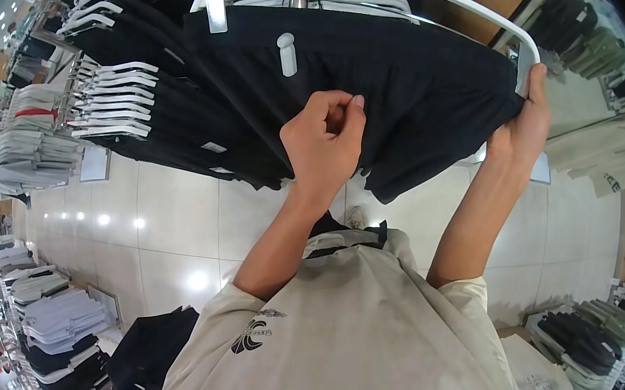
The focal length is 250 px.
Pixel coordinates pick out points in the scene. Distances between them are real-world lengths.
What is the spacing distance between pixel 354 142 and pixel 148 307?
7.203 ft

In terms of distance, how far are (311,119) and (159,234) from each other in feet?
6.00

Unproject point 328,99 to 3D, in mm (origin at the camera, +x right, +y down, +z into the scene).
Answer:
(16, -91, 220)

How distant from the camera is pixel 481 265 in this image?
0.28 meters

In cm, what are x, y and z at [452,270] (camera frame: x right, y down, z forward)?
(20.5, 10.4, 30.4)

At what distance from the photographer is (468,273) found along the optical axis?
292 mm

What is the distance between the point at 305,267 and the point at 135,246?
191.9cm

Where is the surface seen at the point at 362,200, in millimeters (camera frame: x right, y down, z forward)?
(297, 30, 1454)

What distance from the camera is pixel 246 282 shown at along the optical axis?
0.32 metres

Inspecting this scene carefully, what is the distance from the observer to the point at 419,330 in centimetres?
23.8

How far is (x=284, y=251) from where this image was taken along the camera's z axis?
29.4cm

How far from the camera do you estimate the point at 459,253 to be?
28.3 cm

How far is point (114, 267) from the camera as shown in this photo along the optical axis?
5.610ft

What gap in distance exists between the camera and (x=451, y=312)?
0.25m

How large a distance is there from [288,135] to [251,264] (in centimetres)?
19.0

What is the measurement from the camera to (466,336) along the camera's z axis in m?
0.21
